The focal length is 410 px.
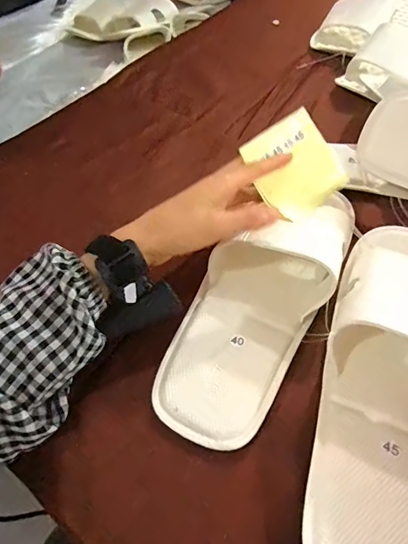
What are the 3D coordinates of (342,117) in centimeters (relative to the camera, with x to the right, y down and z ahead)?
(18.3, -20.4, 53.7)

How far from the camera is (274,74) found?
0.593 metres

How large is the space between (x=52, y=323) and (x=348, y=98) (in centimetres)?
49.1

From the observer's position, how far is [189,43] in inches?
26.28

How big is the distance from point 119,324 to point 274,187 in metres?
0.190

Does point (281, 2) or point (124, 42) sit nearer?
point (281, 2)

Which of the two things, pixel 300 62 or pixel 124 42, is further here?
pixel 124 42

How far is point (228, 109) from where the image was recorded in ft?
1.821

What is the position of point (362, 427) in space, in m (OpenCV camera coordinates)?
(0.110, 0.109, 0.296)

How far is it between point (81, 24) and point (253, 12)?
16.39 inches

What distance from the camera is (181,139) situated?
1.694 feet

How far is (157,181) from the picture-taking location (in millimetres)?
498

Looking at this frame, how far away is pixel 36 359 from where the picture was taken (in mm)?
296

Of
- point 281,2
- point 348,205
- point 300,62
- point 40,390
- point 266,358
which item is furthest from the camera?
point 281,2

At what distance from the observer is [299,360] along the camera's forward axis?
34.6 cm

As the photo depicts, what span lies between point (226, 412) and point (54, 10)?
1077 mm

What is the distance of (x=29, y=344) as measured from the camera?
11.71 inches

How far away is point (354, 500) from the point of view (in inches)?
10.56

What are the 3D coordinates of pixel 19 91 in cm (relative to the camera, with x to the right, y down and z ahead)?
(-35.7, -34.8, 75.2)

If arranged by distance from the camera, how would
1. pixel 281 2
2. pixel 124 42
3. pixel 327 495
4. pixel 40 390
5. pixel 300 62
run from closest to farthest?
pixel 327 495, pixel 40 390, pixel 300 62, pixel 281 2, pixel 124 42

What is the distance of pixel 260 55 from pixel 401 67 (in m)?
0.201

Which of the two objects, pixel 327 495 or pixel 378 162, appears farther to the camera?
pixel 378 162

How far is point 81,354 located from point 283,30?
0.625 meters
